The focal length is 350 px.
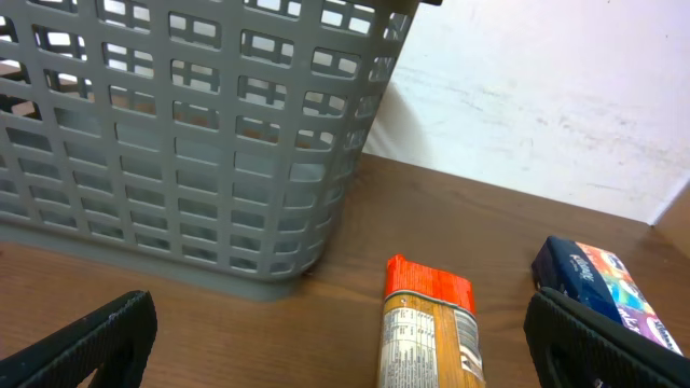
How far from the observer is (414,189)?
0.548 m

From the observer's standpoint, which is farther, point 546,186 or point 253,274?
point 546,186

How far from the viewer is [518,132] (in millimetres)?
587

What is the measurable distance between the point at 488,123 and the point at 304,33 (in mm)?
497

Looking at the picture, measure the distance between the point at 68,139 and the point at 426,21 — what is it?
479 millimetres

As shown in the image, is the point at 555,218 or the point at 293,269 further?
the point at 555,218

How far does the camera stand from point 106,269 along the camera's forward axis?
0.289 metres

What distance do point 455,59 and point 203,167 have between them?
45.9 cm

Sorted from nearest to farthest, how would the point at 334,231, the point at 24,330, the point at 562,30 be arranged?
the point at 24,330 → the point at 334,231 → the point at 562,30

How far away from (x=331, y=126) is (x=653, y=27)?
22.88 inches

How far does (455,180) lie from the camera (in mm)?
611

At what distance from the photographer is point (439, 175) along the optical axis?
614 millimetres

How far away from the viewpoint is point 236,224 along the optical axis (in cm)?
24.3

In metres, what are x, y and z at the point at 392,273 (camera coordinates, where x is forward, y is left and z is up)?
(0.335, -0.049, -0.077)

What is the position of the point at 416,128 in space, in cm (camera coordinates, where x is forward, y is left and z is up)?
(60.2, -12.9, 11.0)

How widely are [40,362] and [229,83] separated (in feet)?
0.492

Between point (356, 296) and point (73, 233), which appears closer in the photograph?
point (73, 233)

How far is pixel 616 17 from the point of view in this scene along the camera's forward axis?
49.7 cm

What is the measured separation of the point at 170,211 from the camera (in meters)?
0.242

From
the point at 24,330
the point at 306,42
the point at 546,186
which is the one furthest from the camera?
the point at 546,186

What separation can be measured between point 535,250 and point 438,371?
306mm

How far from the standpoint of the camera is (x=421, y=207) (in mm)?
506

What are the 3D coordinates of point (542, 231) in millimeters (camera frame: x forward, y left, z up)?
(523, -303, -58)
